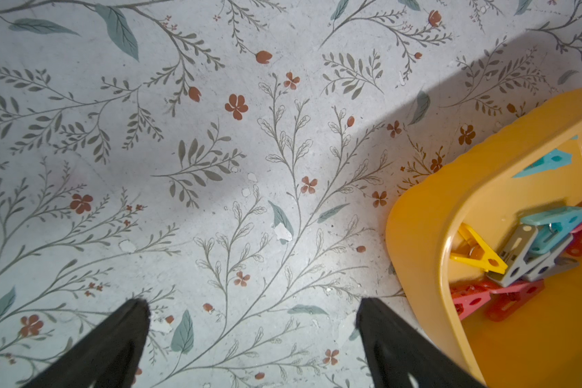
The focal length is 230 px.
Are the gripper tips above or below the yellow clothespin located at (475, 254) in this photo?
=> below
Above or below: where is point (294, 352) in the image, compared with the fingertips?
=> below
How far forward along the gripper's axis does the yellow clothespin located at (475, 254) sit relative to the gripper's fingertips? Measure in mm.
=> 81 millimetres
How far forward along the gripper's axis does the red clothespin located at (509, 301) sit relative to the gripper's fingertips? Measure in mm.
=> 72 millimetres
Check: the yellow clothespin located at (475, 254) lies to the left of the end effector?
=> no
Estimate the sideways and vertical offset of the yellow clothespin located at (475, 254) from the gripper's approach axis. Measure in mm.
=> right by 175 millimetres, down by 48 millimetres
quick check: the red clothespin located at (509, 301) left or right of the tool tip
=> right
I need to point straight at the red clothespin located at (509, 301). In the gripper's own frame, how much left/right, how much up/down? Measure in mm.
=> right by 215 millimetres, down by 90 millimetres
